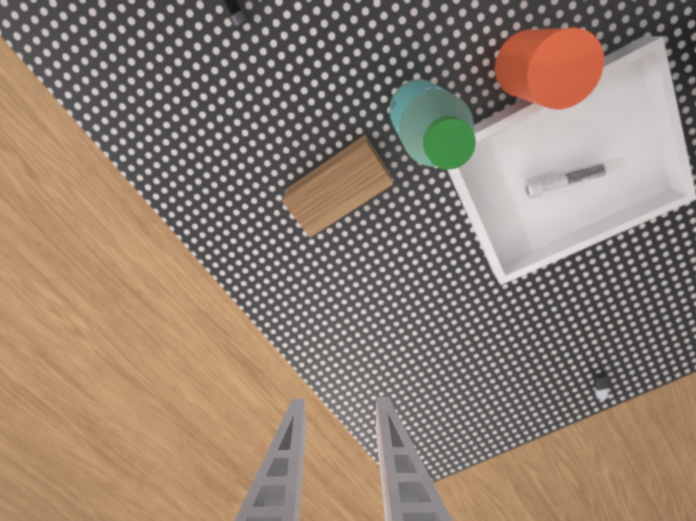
How far am I from the cylinder at pixel x=550, y=66, measured at the fingertips?
11.7 inches.
How far am I from the tray at pixel x=570, y=142, measured at the fingertips?
15.1 inches.
How far am I from the bottle at pixel x=433, y=125, measured at the fingertips?
7.6 inches.
